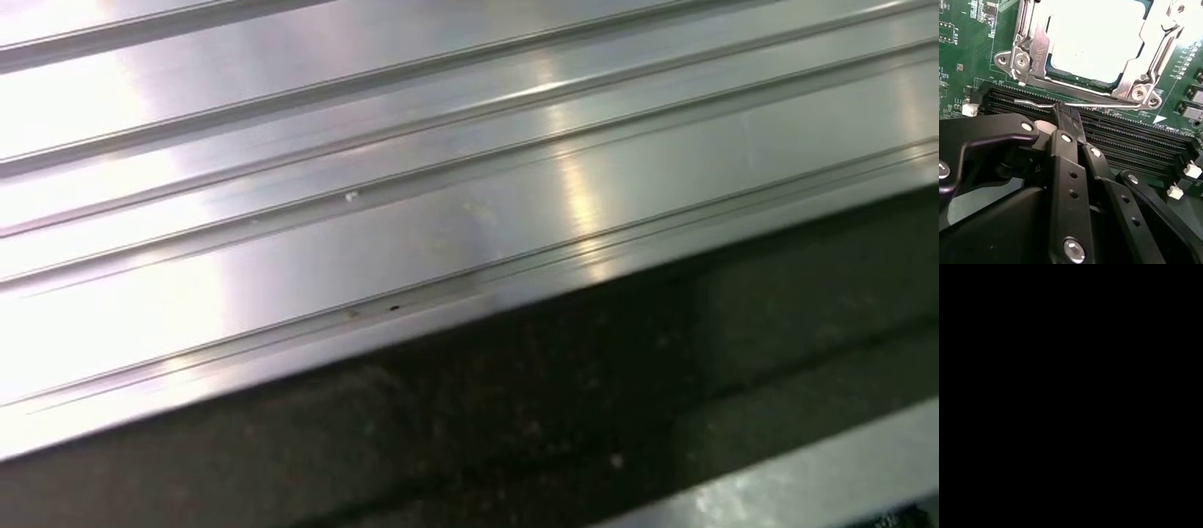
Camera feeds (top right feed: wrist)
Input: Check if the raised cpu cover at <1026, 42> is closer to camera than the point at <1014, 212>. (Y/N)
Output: N.
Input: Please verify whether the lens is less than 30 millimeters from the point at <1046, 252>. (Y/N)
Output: N.
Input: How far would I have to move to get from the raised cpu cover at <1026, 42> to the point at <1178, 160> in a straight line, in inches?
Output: About 4.8 inches.
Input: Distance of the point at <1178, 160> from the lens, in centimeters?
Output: About 18.1 centimeters.
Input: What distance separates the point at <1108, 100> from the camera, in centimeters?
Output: About 16.7 centimeters.
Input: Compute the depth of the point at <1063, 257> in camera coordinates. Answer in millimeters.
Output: About 61 millimeters.
